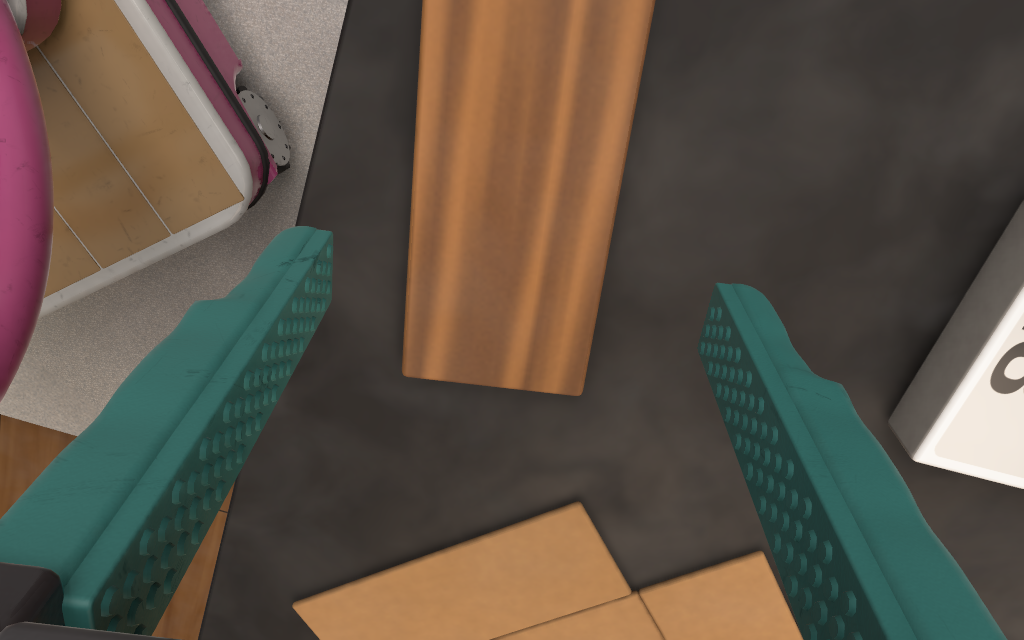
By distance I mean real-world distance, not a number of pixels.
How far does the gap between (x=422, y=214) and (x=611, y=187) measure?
5.5cm

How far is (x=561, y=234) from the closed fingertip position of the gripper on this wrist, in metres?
0.065

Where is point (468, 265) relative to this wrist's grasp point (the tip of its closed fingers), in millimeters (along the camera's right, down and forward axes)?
(-15, -10, 66)

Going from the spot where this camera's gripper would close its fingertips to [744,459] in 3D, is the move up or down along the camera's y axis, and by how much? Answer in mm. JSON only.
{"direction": "down", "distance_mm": 30}

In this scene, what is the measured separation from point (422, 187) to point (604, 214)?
0.175 ft

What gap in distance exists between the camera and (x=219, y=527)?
125.3 centimetres

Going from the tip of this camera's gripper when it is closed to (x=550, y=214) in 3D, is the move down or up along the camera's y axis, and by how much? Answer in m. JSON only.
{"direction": "up", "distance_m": 0.025}

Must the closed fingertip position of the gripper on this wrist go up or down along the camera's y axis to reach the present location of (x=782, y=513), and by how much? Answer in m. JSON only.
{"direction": "down", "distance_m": 0.035}

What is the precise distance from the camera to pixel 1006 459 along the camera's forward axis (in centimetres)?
24.2

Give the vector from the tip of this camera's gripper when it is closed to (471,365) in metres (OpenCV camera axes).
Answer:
(-0.015, 0.021, 0.083)

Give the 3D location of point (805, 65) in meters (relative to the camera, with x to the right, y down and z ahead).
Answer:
(0.080, -0.069, 0.211)

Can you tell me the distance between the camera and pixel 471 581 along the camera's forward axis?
29.9 cm

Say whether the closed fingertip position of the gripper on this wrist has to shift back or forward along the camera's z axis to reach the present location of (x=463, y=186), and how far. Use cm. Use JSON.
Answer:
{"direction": "forward", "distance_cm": 5.5}

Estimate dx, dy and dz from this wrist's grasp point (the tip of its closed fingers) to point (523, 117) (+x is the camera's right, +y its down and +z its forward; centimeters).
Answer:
(0.1, -4.9, 4.5)

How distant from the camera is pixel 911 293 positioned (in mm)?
241

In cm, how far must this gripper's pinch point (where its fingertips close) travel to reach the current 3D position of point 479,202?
6.4

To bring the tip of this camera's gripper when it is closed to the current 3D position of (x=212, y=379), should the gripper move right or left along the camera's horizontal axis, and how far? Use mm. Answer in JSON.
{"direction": "left", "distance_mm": 44}

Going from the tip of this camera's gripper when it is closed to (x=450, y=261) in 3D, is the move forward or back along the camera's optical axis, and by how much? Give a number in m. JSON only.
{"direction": "forward", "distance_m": 0.066}

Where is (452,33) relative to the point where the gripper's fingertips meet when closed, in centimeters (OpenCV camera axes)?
(-1.8, -6.9, 3.6)

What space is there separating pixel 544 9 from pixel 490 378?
0.113 m
